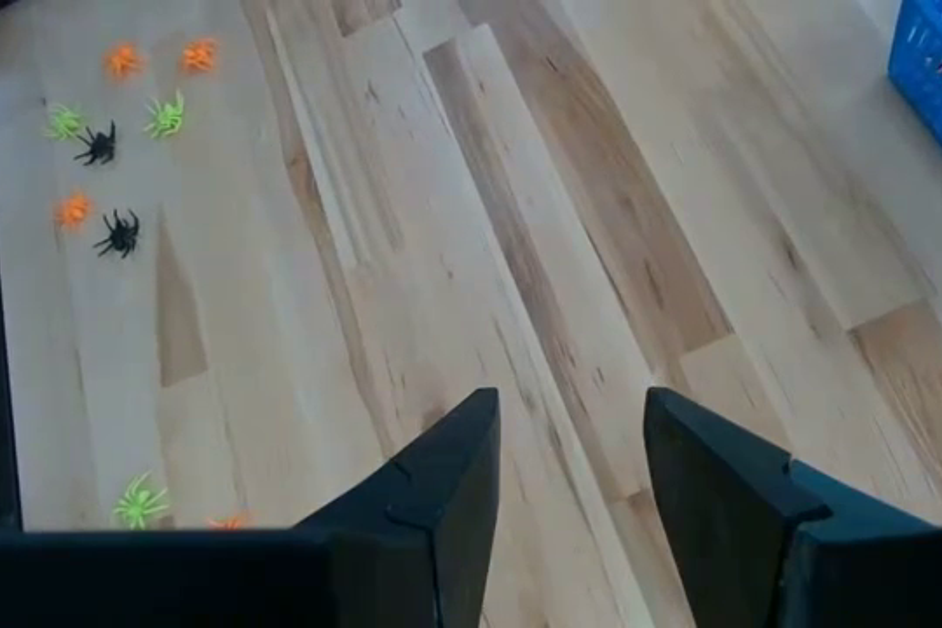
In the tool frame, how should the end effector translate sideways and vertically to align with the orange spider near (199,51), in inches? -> You'd move 9.2 inches to the left and 3.5 inches up.
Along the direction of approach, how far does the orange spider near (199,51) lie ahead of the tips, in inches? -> Looks like 12.9 inches.
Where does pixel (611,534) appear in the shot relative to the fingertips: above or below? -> In the shot, pixel (611,534) is below the fingertips.
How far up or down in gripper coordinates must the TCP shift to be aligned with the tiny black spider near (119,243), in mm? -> The gripper should go 27 millimetres down.
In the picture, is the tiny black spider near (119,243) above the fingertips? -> Yes.
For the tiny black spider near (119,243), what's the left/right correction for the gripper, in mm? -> My estimate is 270 millimetres to the left.
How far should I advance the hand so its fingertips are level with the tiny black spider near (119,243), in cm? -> Estimated 25.4 centimetres.
